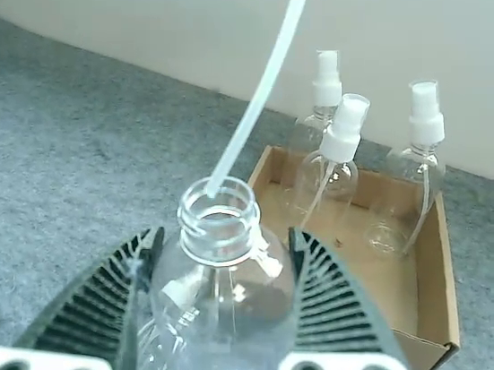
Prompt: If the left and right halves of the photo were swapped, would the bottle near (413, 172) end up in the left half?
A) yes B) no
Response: A)

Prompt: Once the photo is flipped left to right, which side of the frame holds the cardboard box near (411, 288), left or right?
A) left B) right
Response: A)

